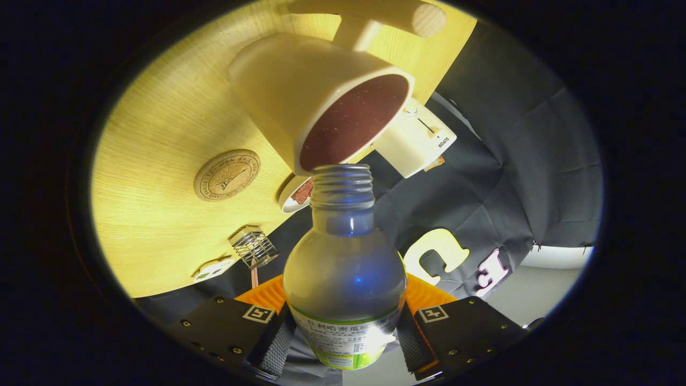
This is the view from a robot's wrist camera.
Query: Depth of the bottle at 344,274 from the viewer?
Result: ~0.069 m
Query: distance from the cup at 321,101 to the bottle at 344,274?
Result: ~0.074 m
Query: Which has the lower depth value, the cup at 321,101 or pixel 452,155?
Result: the cup at 321,101
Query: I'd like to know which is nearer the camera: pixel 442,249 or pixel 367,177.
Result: pixel 367,177
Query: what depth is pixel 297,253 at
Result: ~0.082 m
